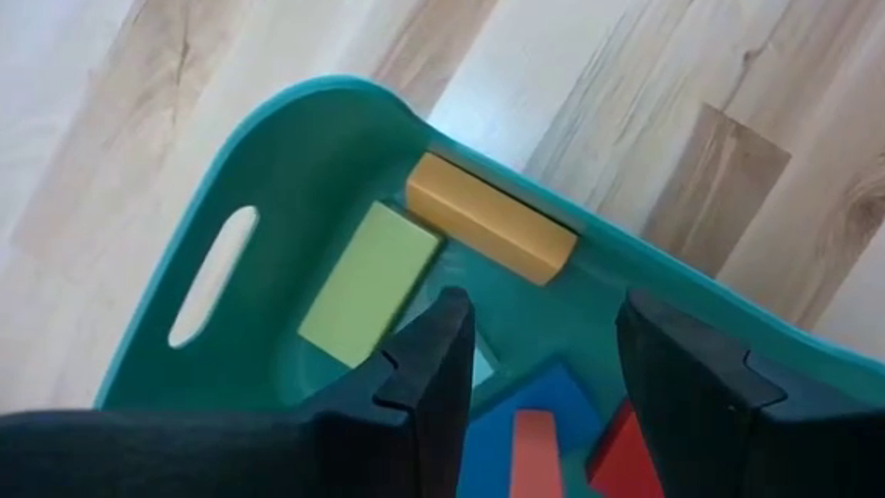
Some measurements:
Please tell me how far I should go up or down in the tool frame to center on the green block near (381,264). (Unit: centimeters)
You'd move 2.3 centimeters down.

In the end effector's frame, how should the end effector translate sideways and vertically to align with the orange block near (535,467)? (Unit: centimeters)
Move 0.2 centimeters right and 7.8 centimeters down.

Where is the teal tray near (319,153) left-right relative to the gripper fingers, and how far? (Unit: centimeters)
Around 6.6 centimeters left.

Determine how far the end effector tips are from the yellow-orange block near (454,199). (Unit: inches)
Approximately 2.9 inches.

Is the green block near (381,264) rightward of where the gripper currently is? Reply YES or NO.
NO.

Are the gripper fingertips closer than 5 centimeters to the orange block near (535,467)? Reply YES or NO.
NO.

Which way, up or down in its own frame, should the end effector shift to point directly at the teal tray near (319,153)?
It's up in the gripper's frame.

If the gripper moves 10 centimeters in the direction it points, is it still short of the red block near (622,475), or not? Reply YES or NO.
NO.

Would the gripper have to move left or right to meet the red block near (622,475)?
Hmm, right.

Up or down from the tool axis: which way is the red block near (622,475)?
Go down.

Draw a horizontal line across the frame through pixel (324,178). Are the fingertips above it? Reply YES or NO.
NO.

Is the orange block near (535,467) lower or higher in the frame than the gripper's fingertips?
In the frame, the orange block near (535,467) appears lower than the gripper's fingertips.

